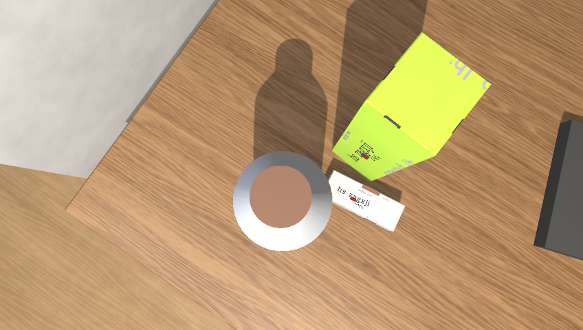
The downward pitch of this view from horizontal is 83°.
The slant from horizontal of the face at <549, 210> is 89°.
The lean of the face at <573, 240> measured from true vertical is 90°.
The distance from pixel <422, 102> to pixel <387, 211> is 6.0 inches.
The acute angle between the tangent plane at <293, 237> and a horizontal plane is 62°.
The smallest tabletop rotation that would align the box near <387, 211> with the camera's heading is 65°.
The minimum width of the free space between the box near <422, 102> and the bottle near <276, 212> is 1.4 inches.
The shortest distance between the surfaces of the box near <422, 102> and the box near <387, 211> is 0.3 inches.
